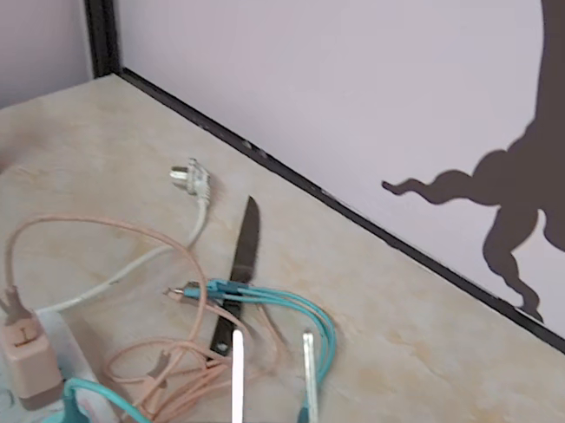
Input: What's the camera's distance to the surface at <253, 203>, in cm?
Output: About 59.9 cm.
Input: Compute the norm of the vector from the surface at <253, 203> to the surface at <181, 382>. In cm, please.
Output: They're about 22.2 cm apart.
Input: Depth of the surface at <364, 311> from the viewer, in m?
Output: The depth is 0.497 m.
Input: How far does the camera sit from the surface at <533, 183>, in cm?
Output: Maybe 51.0 cm.
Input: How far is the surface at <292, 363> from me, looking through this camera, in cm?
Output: 44.4 cm.
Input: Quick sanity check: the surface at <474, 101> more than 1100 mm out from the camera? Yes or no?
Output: No
